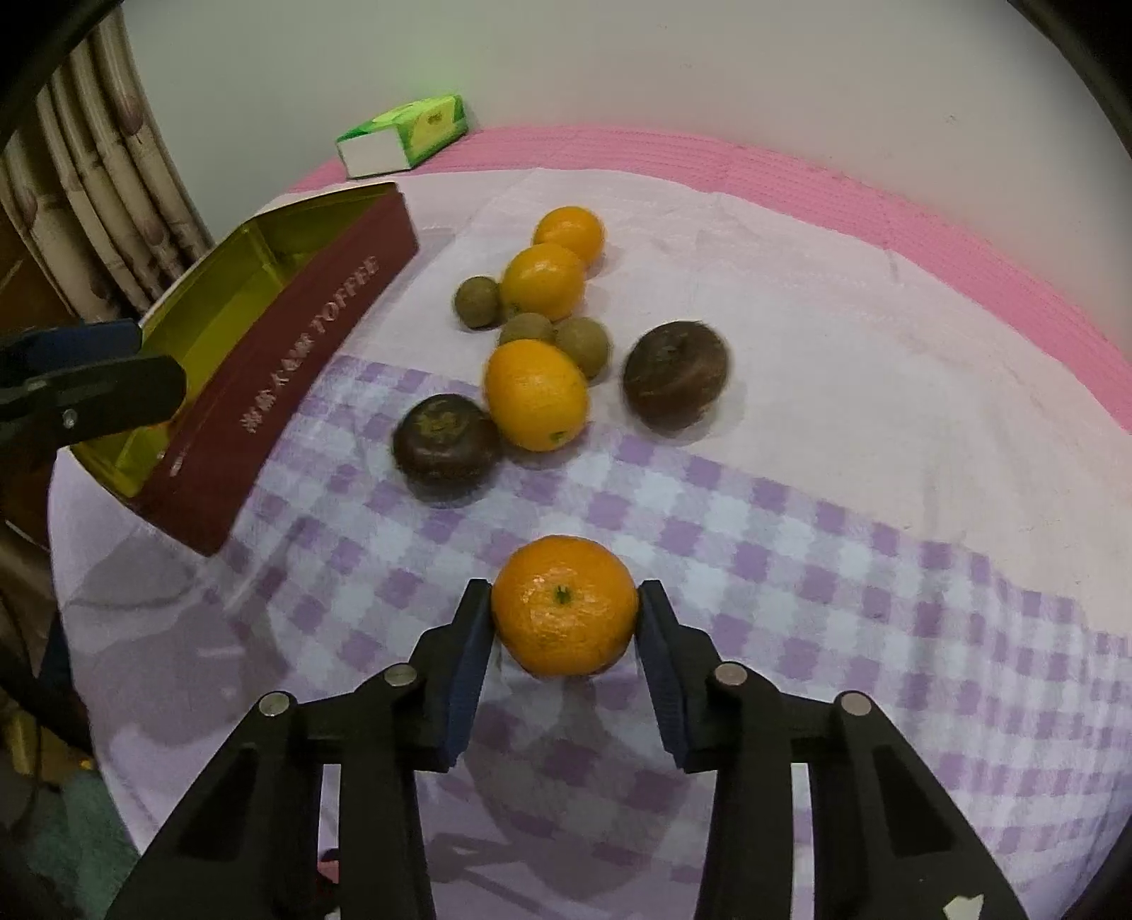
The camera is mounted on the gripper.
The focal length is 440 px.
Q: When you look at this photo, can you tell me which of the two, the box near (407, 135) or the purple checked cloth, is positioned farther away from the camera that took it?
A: the box
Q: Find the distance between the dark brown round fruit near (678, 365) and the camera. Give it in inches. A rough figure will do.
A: 6 inches
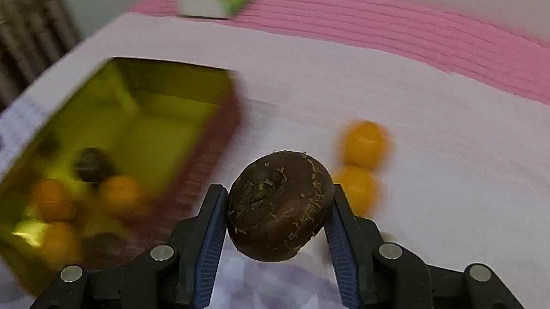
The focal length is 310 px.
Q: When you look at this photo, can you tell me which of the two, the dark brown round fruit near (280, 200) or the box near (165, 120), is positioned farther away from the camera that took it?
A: the box
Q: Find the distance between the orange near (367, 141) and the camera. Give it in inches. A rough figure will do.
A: 9 inches
